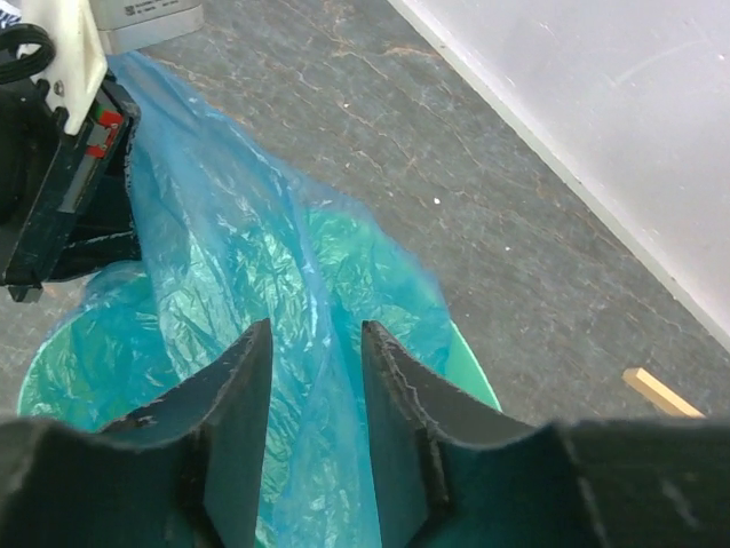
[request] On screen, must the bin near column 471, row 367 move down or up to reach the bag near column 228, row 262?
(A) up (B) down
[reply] (A)
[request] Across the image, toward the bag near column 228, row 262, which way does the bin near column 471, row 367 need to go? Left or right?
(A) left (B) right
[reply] (A)
